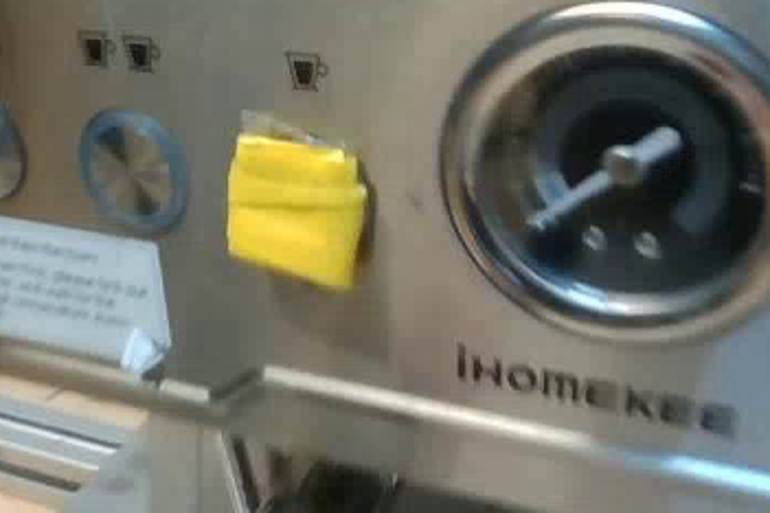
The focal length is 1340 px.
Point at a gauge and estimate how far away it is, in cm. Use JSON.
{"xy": [630, 165], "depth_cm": 17.2}
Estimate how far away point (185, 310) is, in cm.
21.8
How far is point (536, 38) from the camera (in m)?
0.169
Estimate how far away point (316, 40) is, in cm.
18.3
